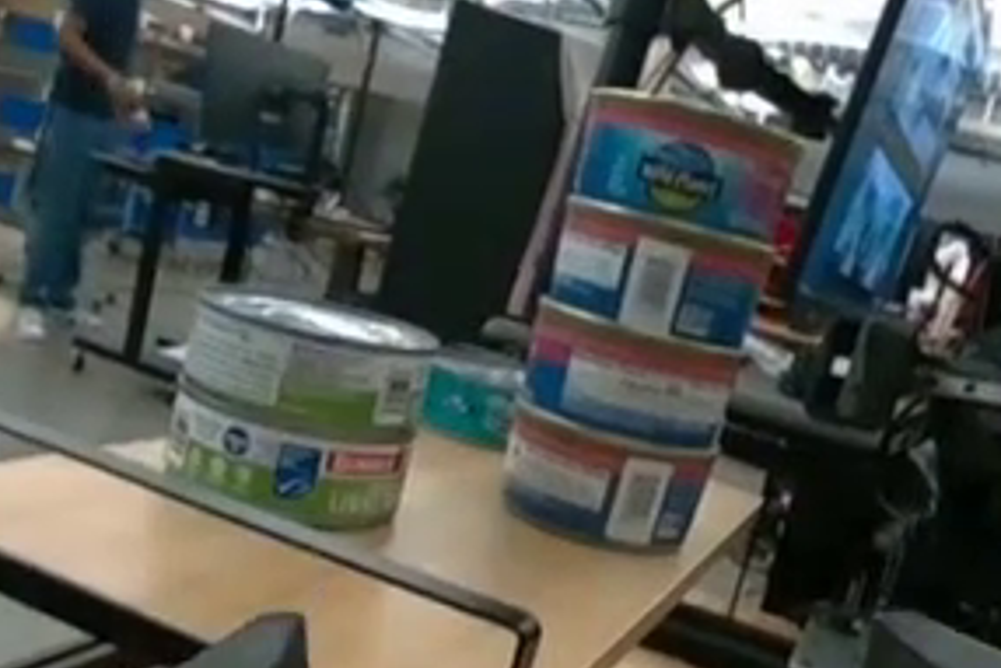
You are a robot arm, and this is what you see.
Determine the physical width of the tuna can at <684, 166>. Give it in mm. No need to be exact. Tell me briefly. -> It's about 39 mm across.
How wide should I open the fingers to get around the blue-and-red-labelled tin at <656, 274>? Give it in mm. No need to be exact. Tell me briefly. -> Something like 40 mm.
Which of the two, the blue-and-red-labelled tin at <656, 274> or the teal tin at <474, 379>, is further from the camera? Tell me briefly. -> That's the teal tin.
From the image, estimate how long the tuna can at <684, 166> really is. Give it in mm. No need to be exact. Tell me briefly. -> My estimate is 77 mm.
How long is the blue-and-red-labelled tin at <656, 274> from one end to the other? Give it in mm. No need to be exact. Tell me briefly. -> Somewhere around 75 mm.
